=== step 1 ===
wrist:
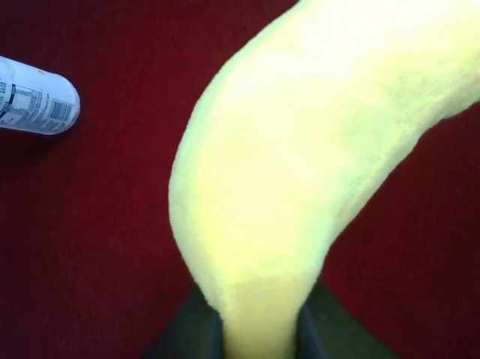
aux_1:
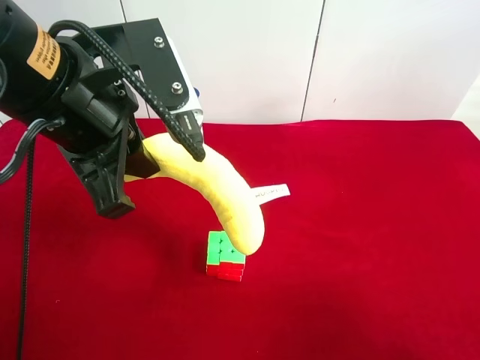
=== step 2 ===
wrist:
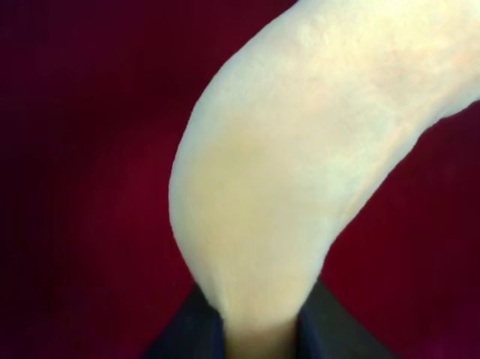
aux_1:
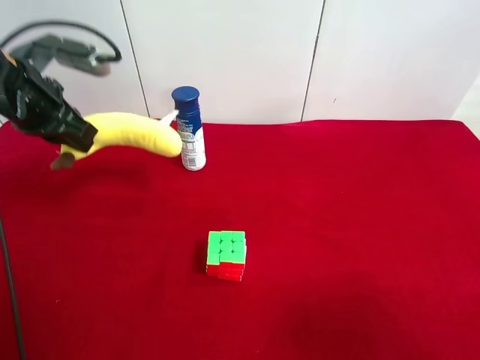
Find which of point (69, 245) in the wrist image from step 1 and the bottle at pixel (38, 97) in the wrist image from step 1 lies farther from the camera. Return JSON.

{"estimate": "point (69, 245) in the wrist image from step 1"}

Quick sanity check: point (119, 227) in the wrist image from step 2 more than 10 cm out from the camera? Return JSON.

{"estimate": true}

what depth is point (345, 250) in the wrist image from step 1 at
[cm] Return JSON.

{"estimate_cm": 32.8}

